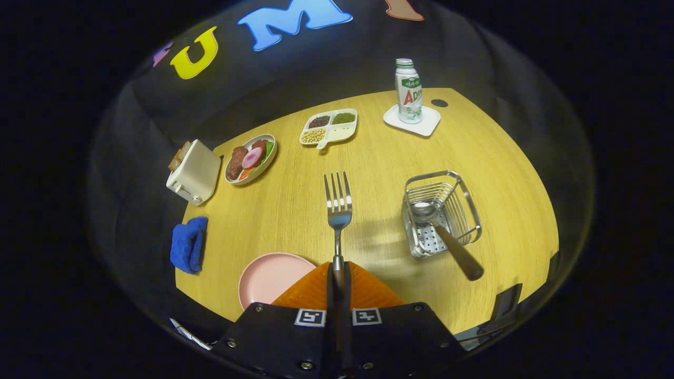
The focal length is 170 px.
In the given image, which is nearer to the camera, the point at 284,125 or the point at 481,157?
the point at 481,157

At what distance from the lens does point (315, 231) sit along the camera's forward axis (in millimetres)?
294

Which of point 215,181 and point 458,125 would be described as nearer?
point 458,125

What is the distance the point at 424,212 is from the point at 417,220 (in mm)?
19

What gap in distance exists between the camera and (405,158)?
330mm

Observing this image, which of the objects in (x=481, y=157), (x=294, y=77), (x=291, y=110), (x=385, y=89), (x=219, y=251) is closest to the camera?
(x=481, y=157)

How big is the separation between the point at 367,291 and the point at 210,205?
1.789 ft

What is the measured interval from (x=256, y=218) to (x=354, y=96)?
572 millimetres

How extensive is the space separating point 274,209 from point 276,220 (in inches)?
1.30

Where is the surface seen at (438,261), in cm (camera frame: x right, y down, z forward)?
(14.5, 11.9, 20.5)

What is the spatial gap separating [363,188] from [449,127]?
0.300m

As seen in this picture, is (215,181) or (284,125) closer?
(215,181)

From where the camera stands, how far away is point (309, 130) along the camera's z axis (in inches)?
17.82

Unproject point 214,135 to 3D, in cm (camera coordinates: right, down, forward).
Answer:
(-61.0, -31.5, 58.8)

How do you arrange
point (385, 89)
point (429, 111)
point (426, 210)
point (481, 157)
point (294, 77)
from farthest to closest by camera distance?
point (385, 89) → point (294, 77) → point (429, 111) → point (481, 157) → point (426, 210)

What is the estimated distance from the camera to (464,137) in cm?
31.2

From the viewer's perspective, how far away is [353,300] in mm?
77

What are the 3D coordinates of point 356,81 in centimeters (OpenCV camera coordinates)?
(5.1, -45.3, 47.4)

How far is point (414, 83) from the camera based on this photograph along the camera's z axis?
267mm

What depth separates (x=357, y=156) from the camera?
0.371 metres

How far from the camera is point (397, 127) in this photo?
1.245 ft

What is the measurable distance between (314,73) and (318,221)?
54.1 cm

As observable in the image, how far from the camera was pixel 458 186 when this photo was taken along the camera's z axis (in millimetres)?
260
